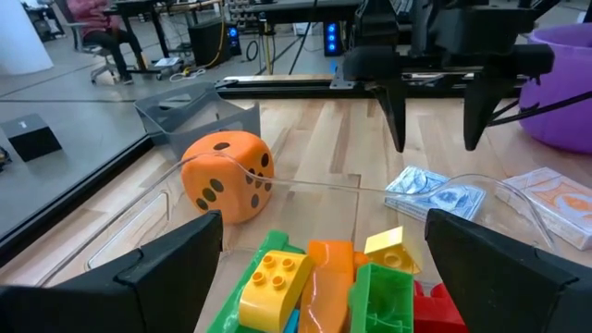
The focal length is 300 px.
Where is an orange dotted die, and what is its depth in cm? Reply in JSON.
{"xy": [223, 189], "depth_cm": 30.5}
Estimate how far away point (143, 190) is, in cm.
41.6
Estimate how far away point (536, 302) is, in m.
0.063
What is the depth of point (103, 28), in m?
3.427
